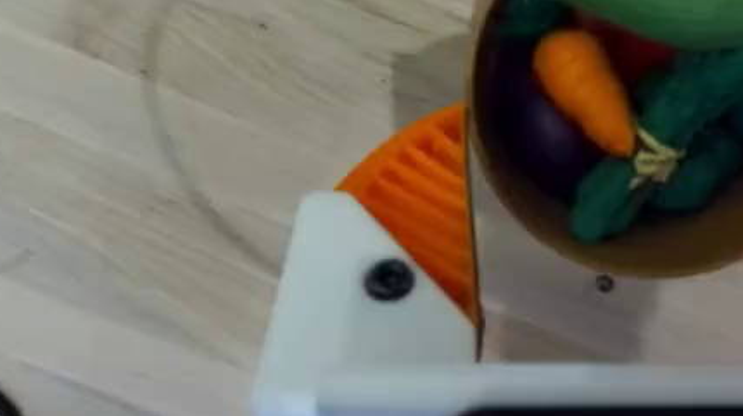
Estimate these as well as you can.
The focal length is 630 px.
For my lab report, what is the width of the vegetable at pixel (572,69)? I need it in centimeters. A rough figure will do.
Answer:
About 2 cm
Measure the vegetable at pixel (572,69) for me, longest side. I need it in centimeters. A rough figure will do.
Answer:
About 5 cm
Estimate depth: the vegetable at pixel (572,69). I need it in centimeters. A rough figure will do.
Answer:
About 23 cm
